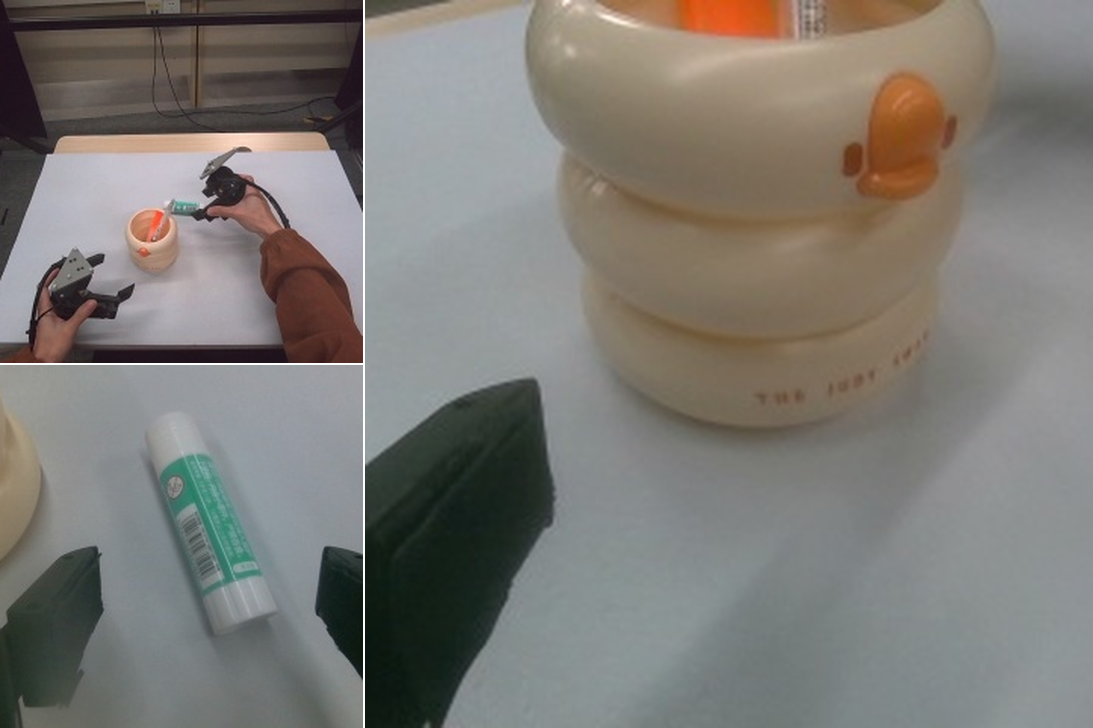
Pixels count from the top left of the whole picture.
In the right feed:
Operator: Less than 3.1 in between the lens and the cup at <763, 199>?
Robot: No
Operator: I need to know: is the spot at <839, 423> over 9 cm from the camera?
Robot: Yes
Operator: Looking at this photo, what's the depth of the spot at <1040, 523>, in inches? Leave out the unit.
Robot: 6.2
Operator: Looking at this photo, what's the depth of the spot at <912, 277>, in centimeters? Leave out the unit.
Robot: 14.5
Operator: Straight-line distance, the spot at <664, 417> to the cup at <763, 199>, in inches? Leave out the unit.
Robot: 3.2
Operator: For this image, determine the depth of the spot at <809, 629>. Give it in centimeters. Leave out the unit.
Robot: 14.2
